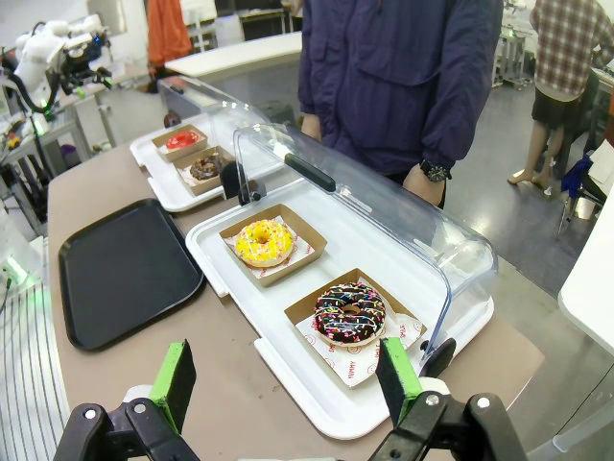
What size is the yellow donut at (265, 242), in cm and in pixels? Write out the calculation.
True size ≈ 9.4 cm
Edge pixels: (235, 243), (293, 243)
Apparent size = 293 − 235 = 58 px
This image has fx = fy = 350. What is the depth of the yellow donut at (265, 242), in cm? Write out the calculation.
Depth = focal length × true size ÷ apparent size = 350 × 9.4 ÷ 58 = 56.7 cm
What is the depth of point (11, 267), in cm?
71.5
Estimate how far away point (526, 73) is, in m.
3.646
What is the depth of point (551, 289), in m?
1.409
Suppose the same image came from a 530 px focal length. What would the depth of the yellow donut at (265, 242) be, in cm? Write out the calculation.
Depth = focal length × true size ÷ apparent size = 530 × 9.4 ÷ 58 = 85.9 cm
